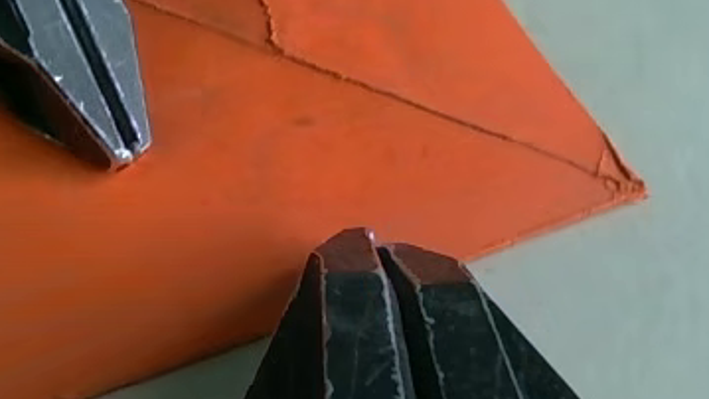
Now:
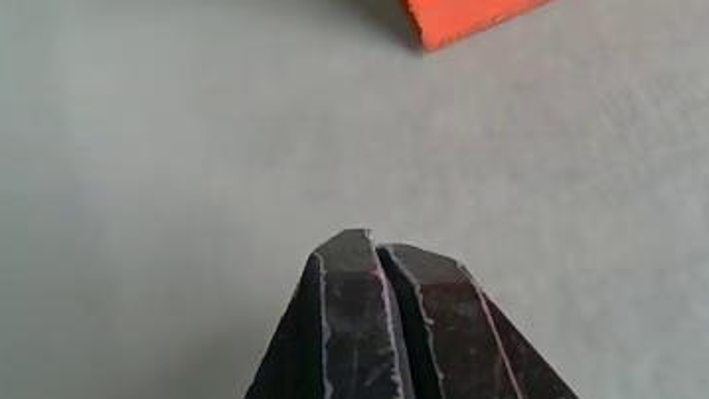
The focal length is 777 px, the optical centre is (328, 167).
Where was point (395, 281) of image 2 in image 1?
on the gripper
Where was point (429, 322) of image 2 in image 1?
on the gripper
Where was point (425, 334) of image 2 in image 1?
on the gripper
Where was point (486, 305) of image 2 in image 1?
on the gripper
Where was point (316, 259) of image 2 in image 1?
on the gripper
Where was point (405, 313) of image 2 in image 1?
on the gripper
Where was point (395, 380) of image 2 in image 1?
on the gripper
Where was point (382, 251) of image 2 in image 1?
on the gripper
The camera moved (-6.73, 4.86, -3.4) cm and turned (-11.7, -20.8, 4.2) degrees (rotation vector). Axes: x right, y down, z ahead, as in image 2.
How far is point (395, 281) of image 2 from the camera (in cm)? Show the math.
Same point in image 1: it moves with the camera, so can't triangulate
Depth ≈ 8.3 cm
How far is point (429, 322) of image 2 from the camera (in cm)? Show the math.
Same point in image 1: it moves with the camera, so can't triangulate
Depth ≈ 7.2 cm
